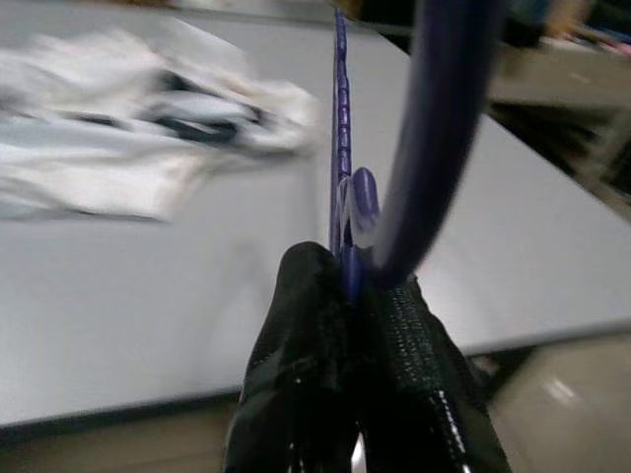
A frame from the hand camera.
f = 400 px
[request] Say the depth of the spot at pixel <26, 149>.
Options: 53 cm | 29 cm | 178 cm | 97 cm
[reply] 29 cm
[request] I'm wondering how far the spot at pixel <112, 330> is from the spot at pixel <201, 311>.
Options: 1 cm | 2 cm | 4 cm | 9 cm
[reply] 4 cm
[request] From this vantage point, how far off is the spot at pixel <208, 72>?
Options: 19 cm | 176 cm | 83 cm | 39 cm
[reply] 39 cm
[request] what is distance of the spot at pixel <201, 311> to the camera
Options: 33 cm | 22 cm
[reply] 22 cm
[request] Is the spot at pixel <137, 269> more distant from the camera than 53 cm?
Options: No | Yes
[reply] No
